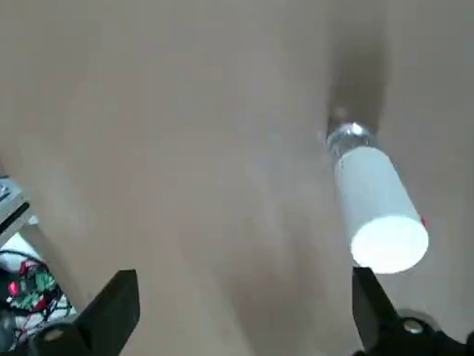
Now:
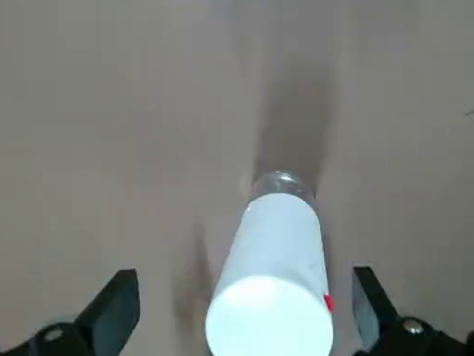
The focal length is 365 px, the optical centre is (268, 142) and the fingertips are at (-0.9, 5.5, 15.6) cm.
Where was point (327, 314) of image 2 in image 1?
[423, 228]
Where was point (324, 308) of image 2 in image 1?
[421, 225]
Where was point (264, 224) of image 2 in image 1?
[360, 176]
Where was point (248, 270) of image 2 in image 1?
[368, 215]
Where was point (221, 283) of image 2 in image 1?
[351, 228]
